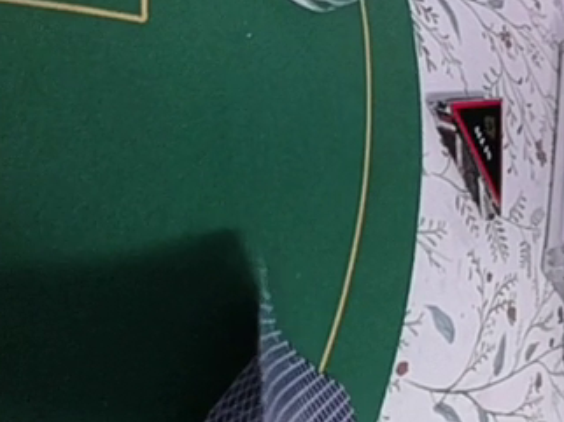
What's the distance from my viewpoint to the surface at (414, 160) (m)?
0.233 m

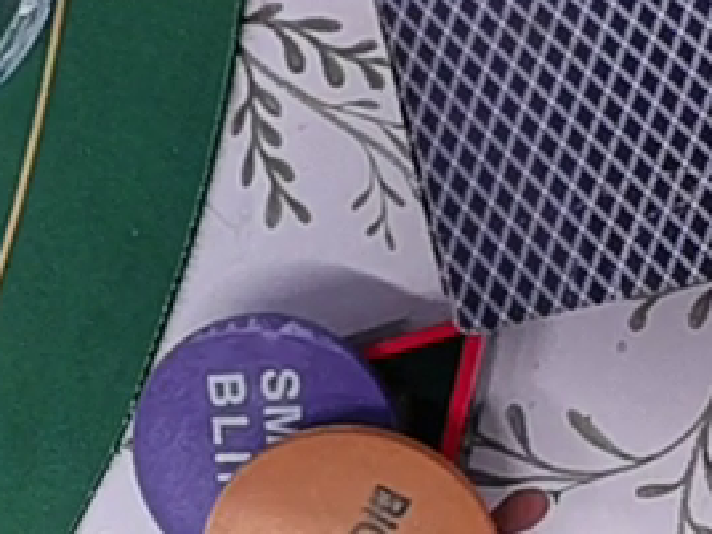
What's the distance from my viewpoint to the surface at (160, 155) (m)?
0.160 m

